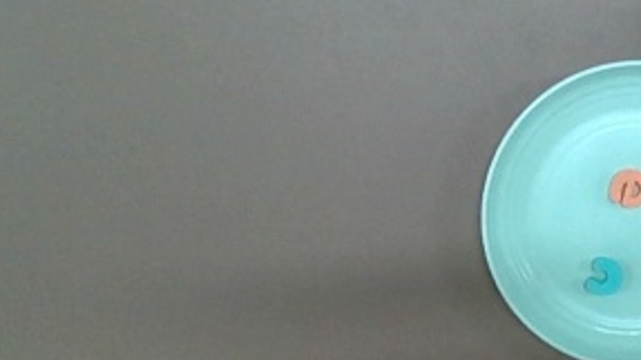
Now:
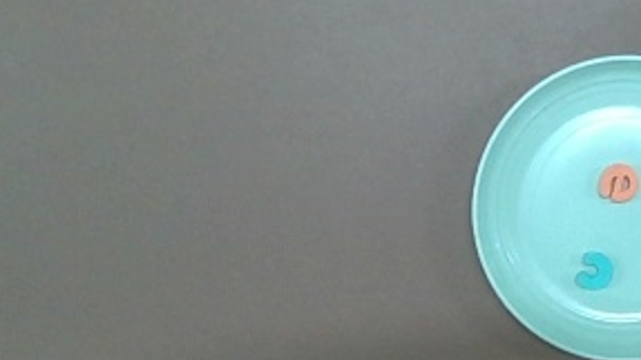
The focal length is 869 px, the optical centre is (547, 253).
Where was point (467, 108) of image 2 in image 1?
[476, 111]
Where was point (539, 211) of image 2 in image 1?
[548, 216]
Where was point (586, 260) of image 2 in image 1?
[595, 266]
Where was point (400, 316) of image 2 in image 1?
[407, 320]
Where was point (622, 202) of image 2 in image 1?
[632, 207]
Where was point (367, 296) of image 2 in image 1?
[373, 300]
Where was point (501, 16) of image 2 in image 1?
[511, 17]
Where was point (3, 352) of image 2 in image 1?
[4, 356]
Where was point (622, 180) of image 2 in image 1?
[632, 185]
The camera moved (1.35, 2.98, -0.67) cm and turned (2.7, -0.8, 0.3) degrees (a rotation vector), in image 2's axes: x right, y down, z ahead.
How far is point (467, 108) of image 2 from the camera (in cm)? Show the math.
In image 1: (476, 111)
Lens distortion: small
With the camera's turn undone = (476, 111) rotated by (-2.7, 0.8, -0.3) degrees = (488, 153)
Shift in y = 153 - 108 = 45 px
Pixels from centre = 153 - 253 = -100 px
Depth = (focal length * move down - pixels from centre * move ahead) / shift = (869 * 2.98 - (-100) * (-0.67)) / 45 = (2589.62 - 67) / 45 = 2522.62 / 45 = 56.1 cm
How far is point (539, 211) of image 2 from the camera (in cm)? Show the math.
In image 1: (548, 216)
Lens distortion: small
With the camera's turn undone = (548, 216) rotated by (-2.7, 0.8, -0.3) degrees = (560, 257)
Shift in y = 257 - 211 = 46 px
Pixels from centre = 257 - 253 = 4 px
Depth = (focal length * move down - pixels from centre * move ahead) / shift = (869 * 2.98 - 4 * (-0.67)) / 46 = (2589.62 - (-2.68)) / 46 = 2592.3 / 46 = 56.4 cm
